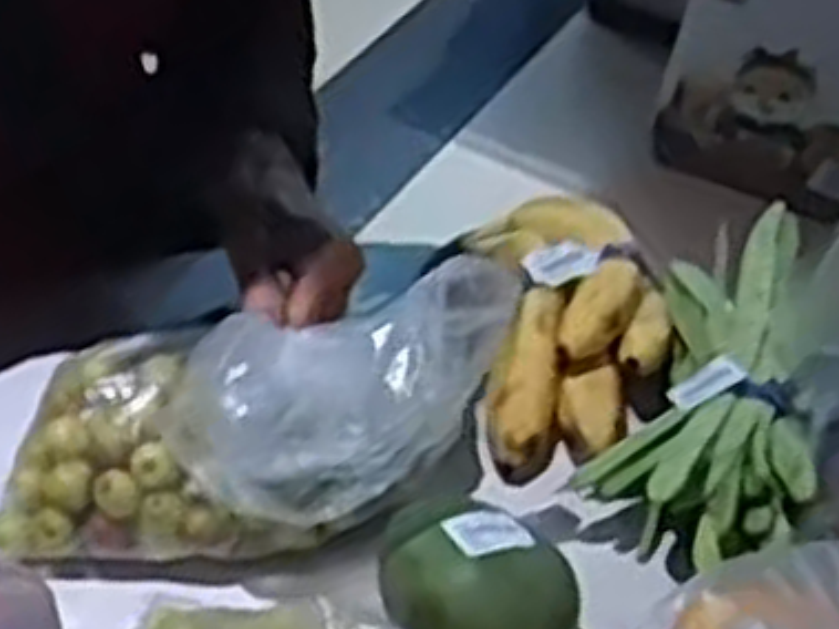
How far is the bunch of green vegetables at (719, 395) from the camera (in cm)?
89.5
